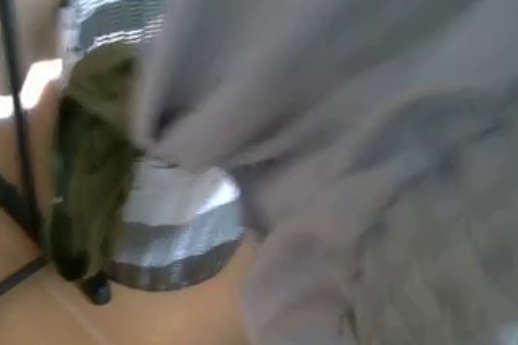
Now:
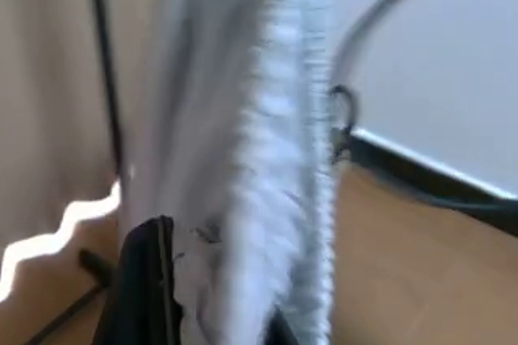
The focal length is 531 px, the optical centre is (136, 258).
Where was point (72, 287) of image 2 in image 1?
out of view
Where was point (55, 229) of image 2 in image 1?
out of view
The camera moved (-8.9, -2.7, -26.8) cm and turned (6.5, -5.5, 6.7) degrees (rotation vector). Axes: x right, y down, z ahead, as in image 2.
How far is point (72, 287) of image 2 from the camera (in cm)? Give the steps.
Match in image 1: out of view, so can't triangulate
Depth ≈ 127.0 cm
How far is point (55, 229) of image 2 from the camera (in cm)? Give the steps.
Match in image 1: out of view, so can't triangulate
Depth ≈ 131.9 cm
